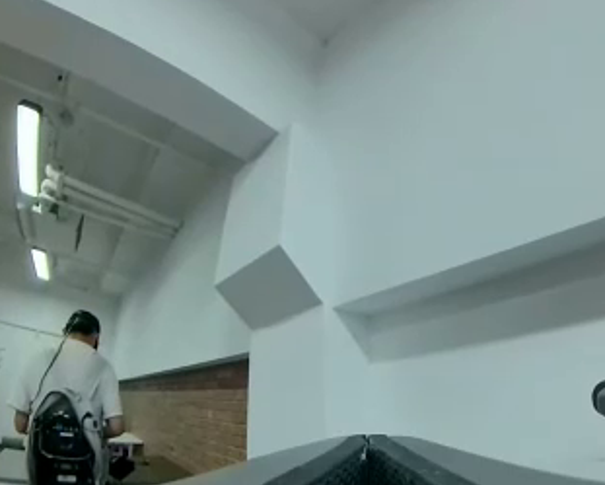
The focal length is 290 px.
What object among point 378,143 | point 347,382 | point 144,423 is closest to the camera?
point 347,382

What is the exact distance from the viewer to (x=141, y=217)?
297.4 centimetres

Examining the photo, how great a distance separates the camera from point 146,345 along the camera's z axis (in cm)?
290.1

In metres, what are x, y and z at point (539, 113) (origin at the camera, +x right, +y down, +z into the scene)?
(0.534, -0.331, 0.546)

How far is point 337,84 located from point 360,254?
1.002 meters

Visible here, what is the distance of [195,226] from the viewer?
8.634ft

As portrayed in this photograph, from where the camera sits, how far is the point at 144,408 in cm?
297.2

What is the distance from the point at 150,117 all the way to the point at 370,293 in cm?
249.7

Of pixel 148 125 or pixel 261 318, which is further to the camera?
pixel 148 125

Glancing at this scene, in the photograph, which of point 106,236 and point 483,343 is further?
point 106,236

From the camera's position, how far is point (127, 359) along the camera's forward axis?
383.2 cm

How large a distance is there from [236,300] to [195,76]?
805 mm

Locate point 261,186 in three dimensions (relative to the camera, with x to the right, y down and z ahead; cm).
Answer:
(-14.8, -20.3, 109.2)

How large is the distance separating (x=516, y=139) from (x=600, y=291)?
0.395 meters

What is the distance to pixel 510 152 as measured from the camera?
1.875 feet

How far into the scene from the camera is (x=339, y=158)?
1.118 metres

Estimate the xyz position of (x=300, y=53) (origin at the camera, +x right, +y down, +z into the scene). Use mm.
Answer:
(-44, -1058, 1583)

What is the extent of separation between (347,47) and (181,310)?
2037 mm

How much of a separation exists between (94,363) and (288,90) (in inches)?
60.32

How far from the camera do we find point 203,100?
3.546 ft

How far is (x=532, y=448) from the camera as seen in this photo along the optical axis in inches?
15.95

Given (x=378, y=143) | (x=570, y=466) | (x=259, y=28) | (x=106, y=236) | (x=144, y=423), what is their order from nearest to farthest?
(x=570, y=466) → (x=378, y=143) → (x=259, y=28) → (x=144, y=423) → (x=106, y=236)
